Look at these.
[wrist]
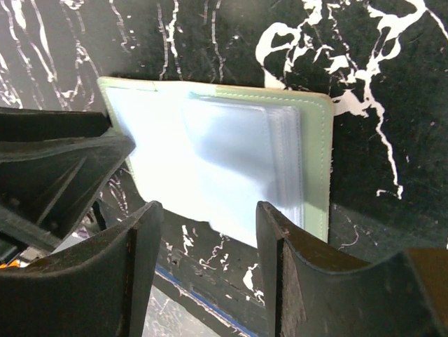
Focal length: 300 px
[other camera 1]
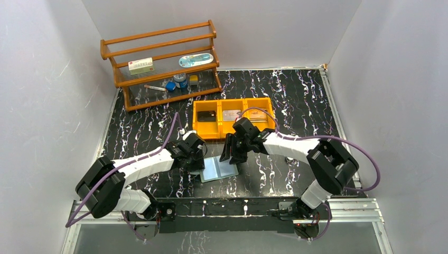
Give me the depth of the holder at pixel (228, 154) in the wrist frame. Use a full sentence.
Along the camera's viewing axis, the holder at pixel (228, 154) in the wrist frame is 16.7 centimetres out.

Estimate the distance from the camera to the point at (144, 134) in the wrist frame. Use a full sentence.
The camera sees the point at (144, 134) in the wrist frame at a depth of 21.2 centimetres.

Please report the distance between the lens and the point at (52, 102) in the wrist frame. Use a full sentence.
The estimated depth of the point at (52, 102) in the wrist frame from the camera is 27.8 centimetres.

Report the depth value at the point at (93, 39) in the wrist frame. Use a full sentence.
The point at (93, 39) in the wrist frame lies at roughly 19.4 centimetres from the camera.

